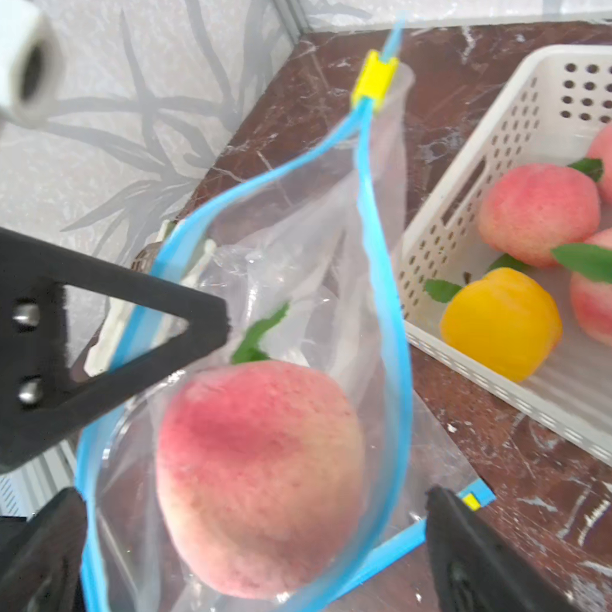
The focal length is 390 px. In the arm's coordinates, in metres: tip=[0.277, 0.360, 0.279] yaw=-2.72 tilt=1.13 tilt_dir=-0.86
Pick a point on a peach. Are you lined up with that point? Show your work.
Peach: pixel (260, 471)
Where the gripper would land, going straight down: (308, 515)
Error right in the picture ≈ -0.011 m
Error up in the picture ≈ 0.010 m
Picture right, in the arm's axes = (cos(yaw), sin(yaw)) = (cos(-2.72), sin(-2.72)) = (-0.912, -0.409)
Picture up, in the arm's axes = (-sin(yaw), cos(yaw)) = (0.409, -0.912)
Move = error right × picture right + error up × picture up = -0.011 × (-0.912, -0.409) + 0.010 × (0.409, -0.912) = (0.014, -0.005) m
New position = tip + move = (0.277, 0.360) + (0.014, -0.005) = (0.291, 0.355) m
Length of the move = √(0.014² + (-0.005)²) = 0.015 m
Lined up (within 0.02 m)? 0.015 < 0.02, so yes
